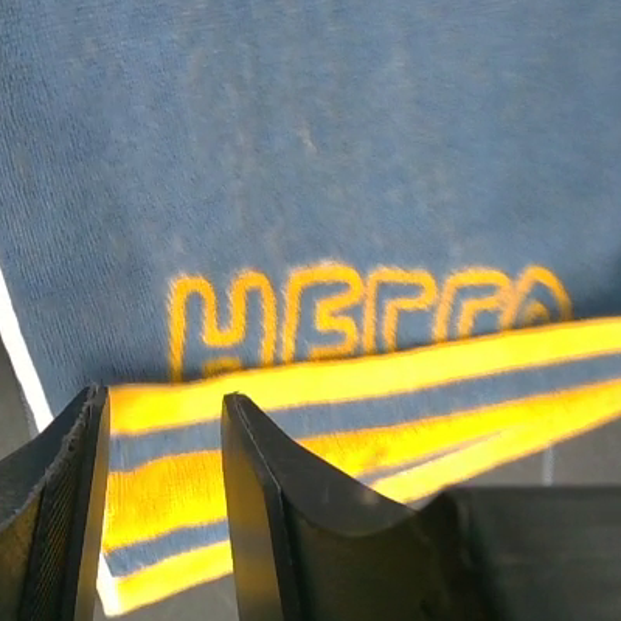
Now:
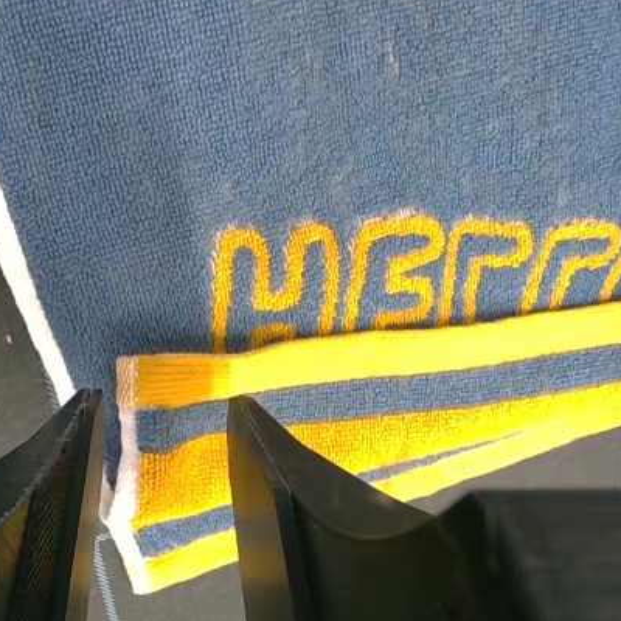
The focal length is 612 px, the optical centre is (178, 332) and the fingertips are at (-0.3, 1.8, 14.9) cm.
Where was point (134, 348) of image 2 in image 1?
[103, 379]
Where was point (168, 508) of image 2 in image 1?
[134, 528]
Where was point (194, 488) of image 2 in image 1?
[156, 508]
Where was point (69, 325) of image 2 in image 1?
[47, 358]
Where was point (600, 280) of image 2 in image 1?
[495, 319]
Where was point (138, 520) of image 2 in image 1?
[108, 540]
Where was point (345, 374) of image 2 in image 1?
[283, 401]
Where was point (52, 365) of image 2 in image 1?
[32, 394]
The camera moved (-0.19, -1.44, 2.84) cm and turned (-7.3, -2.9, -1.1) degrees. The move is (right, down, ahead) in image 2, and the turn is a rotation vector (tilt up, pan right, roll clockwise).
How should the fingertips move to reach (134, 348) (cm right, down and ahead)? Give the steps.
Same point in image 1: (103, 379)
Lens distortion: small
Corrected for the turn = (103, 379) rotated by (7.3, 2.9, 1.1) degrees = (134, 300)
Shift in y = 300 - 348 = -48 px
Pixels from centre = 300 - 332 = -32 px
Depth = (focal length · move down - pixels from centre · move ahead) / shift = (612 · (-1.44) - (-32) · 2.84) / (-48) = (-881.28 - (-90.88)) / (-48) = -790.4 / (-48) = 16.5 cm
Right of the camera = (x - centre x) · depth / focal length = (134 - 178) · 16.5 / 612 = -1.2 cm
Down from the camera = (y - centre y) · depth / focal length = (348 - 332) · 16.5 / 612 = 0.4 cm
From the fingertips = (right, down, depth) - fingertips = (-1.2, 0.4, 16.5) - (-0.3, 1.8, 14.9) = (-0.9, -1.4, 1.6) cm
If I closed now, would that point be between the fingertips? no
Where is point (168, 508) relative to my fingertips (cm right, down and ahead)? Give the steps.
Same point in image 1: (134, 528)
Lens distortion: small
Corrected for the turn = (134, 528) rotated by (7.3, 2.9, 1.1) degrees = (163, 444)
Shift in y = 444 - 508 = -64 px
Pixels from centre = 444 - 332 = 112 px
Depth = (focal length · move down - pixels from centre · move ahead) / shift = (612 · (-1.44) - 112 · 2.84) / (-64) = (-881.28 - 318.08) / (-64) = -1199.36 / (-64) = 18.7 cm
Right of the camera = (x - centre x) · depth / focal length = (168 - 178) · 18.7 / 612 = -0.3 cm
Down from the camera = (y - centre y) · depth / focal length = (508 - 332) · 18.7 / 612 = 5.4 cm
From the fingertips = (right, down, depth) - fingertips = (-0.3, 5.4, 18.7) - (-0.3, 1.8, 14.9) = (0.0, 3.6, 3.8) cm
If I closed now, would that point be between the fingertips? no
